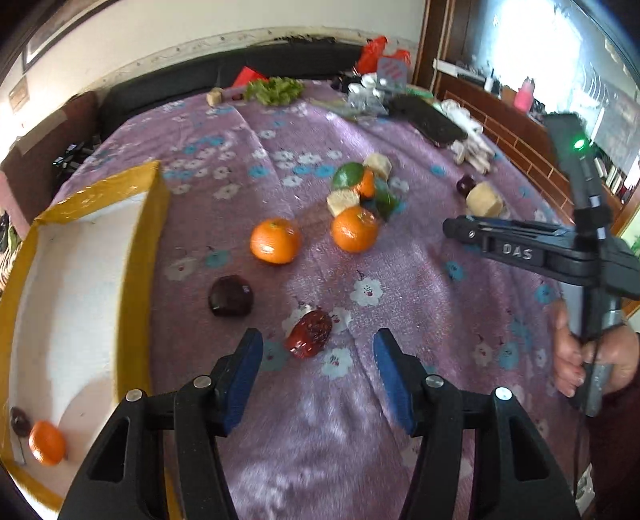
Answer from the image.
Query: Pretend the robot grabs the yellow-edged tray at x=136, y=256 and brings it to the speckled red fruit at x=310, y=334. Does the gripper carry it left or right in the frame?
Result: Right
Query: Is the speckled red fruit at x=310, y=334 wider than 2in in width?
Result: No
